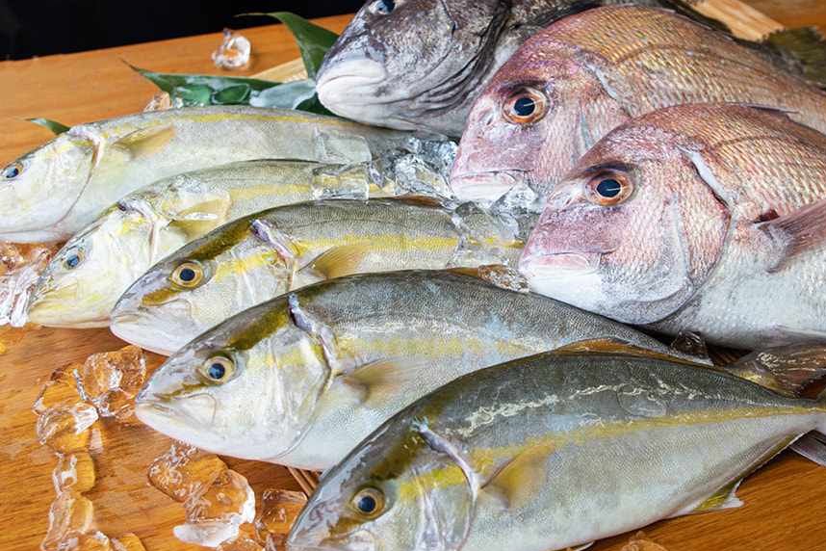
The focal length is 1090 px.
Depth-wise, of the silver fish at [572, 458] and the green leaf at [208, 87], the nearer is the silver fish.
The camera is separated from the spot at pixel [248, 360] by 22.1 inches.
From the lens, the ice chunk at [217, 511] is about 24.0 inches away.
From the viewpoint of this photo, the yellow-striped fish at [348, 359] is 22.5 inches away.
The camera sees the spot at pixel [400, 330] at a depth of 23.0 inches.
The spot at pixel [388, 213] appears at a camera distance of 25.9 inches.
